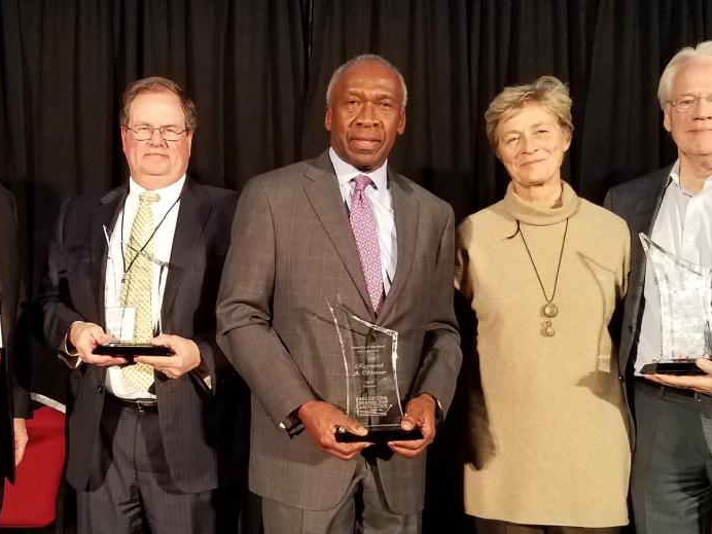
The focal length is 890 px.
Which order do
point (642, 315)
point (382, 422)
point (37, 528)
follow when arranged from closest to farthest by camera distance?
point (382, 422) < point (642, 315) < point (37, 528)

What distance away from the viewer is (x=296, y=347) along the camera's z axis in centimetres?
234

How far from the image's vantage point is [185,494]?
2578mm

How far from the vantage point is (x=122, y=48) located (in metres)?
3.60

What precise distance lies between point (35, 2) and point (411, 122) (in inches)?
62.7

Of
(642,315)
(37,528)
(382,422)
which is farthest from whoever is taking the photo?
(37,528)

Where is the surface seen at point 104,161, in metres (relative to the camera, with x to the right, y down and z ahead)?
(-1.01, -0.42, 3.54)

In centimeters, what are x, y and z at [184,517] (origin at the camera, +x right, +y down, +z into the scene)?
(-50, 73, 258)

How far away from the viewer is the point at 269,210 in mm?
2375

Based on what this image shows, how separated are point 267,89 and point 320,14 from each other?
36 cm

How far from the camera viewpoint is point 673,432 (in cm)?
258

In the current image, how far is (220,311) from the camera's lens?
235 centimetres

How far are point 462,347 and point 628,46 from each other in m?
1.39

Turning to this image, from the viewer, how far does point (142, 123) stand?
2.75 meters

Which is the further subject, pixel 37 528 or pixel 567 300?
pixel 37 528

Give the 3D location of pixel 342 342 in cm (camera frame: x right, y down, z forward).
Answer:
(-4, 19, 230)

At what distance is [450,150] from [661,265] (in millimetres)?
1346

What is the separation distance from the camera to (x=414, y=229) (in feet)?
8.11

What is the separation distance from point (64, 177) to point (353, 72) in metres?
1.51

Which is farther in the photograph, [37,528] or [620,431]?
[37,528]

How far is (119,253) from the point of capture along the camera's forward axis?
2663 millimetres

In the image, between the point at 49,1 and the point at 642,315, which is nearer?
the point at 642,315

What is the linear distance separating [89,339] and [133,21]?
1.65m
